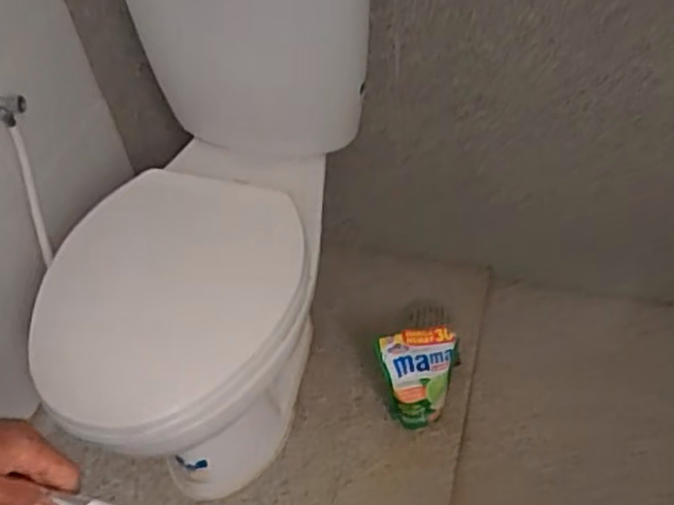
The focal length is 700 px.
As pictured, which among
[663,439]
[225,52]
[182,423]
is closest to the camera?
[182,423]

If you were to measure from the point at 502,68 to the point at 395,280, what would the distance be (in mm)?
588

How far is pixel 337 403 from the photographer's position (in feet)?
4.391

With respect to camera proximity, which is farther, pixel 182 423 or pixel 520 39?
pixel 520 39

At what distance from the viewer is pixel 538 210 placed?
1.435 metres

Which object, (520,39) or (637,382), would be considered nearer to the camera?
(520,39)

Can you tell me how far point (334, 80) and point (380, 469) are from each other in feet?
2.244

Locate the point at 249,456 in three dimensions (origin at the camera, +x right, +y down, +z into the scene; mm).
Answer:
(-154, 367, 1263)

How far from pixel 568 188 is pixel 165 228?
77.2 centimetres

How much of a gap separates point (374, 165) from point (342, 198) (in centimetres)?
10.8

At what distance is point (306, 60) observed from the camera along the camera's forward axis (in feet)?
3.691

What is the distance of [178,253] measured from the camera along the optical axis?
1.106 meters

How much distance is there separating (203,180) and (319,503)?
1.915 ft

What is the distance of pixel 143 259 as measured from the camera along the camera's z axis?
111.4cm

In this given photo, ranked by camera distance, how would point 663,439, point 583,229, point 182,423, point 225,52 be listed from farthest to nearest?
point 583,229 > point 663,439 > point 225,52 > point 182,423

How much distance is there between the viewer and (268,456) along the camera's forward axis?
1.294m

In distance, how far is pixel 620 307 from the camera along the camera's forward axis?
4.859 feet

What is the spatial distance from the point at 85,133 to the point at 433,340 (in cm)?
71.5

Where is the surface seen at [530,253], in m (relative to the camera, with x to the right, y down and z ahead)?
(0.432, 0.002, 1.517)

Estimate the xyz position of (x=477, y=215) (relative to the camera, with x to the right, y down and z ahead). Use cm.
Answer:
(30.3, -7.9, 148.1)

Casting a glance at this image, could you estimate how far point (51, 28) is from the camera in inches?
49.63

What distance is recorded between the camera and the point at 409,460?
1261mm

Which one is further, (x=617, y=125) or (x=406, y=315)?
(x=406, y=315)
